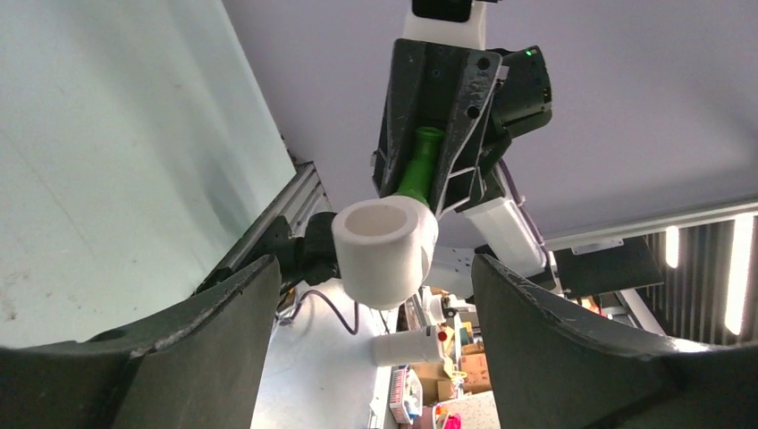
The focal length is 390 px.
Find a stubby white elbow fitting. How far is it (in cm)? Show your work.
Position in the image: (385, 228)
Opposite edges: (379, 199), (398, 305)
Size in the image = √((398 - 379)² + (305 - 199)²) = 108 px
Physical size ≈ 4.4 cm
Depth = focal length × physical size / size in the image = 390 × 4.4 / 108 = 15.9 cm
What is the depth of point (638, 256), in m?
0.888
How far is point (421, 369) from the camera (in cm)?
408.5
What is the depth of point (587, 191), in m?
0.773
